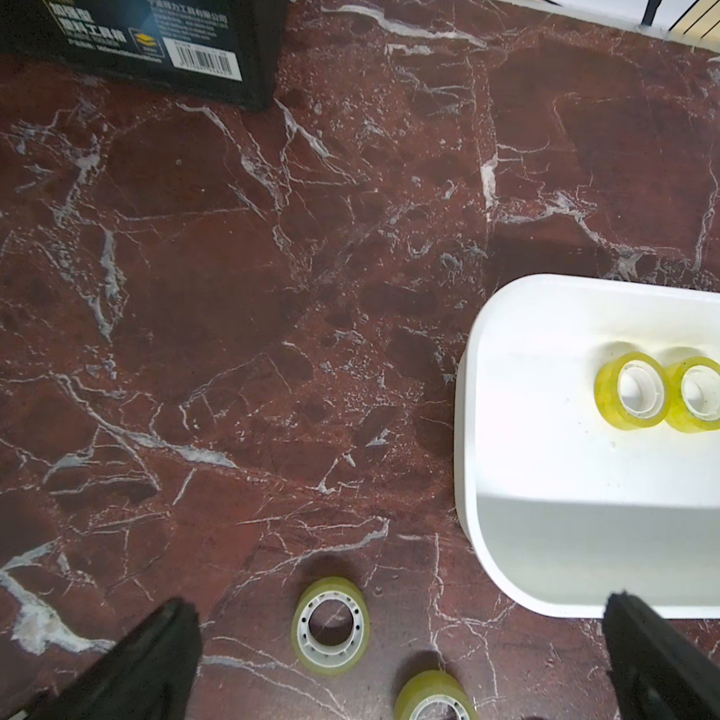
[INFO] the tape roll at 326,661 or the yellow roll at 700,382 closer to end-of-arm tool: the tape roll
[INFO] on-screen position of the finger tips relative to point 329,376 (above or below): below
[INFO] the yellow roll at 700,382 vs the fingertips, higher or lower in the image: higher
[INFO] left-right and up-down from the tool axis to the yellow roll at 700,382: 0.207 m to the right and 0.052 m down
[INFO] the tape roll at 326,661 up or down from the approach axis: down
